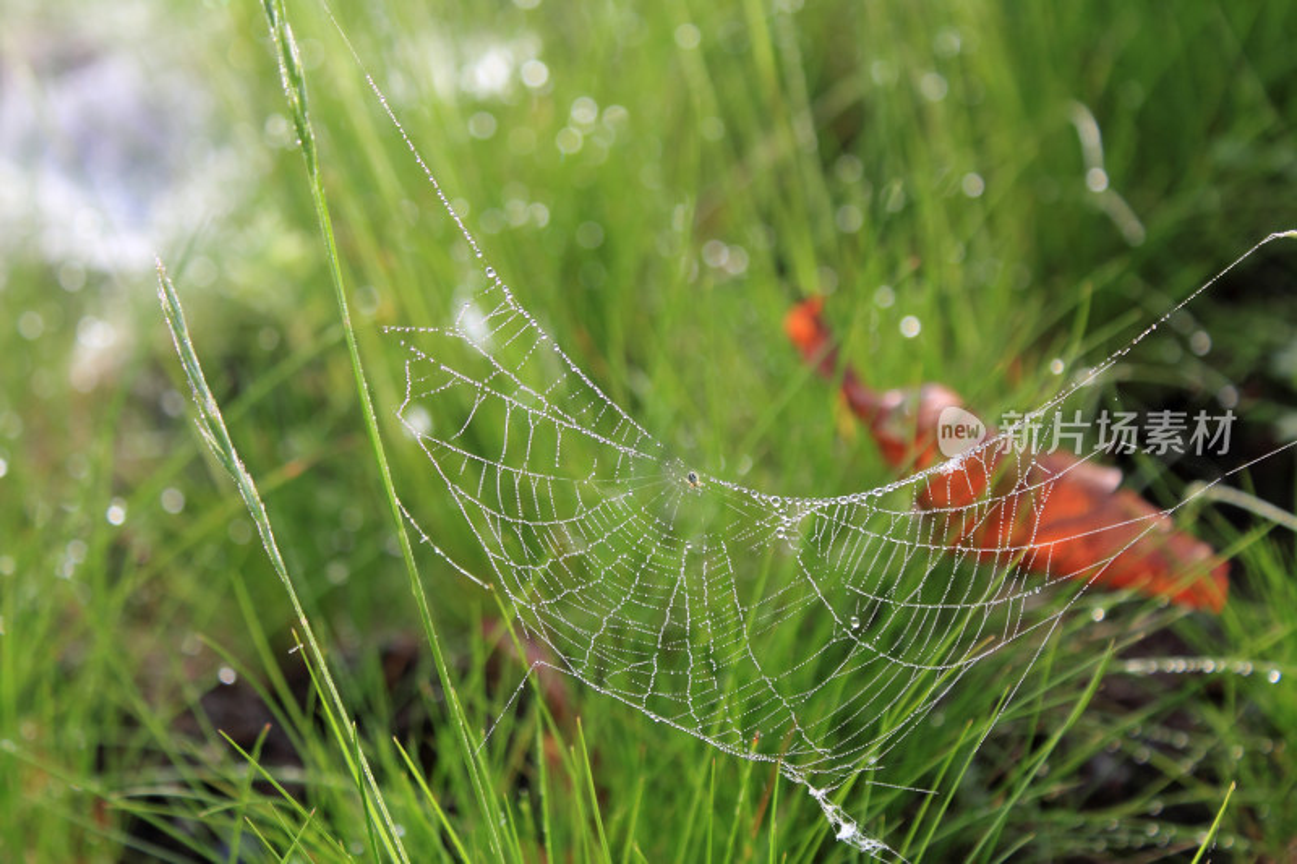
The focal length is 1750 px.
the brown fallen leaf seen at x=1025, y=493 estimated length: 90 millimeters
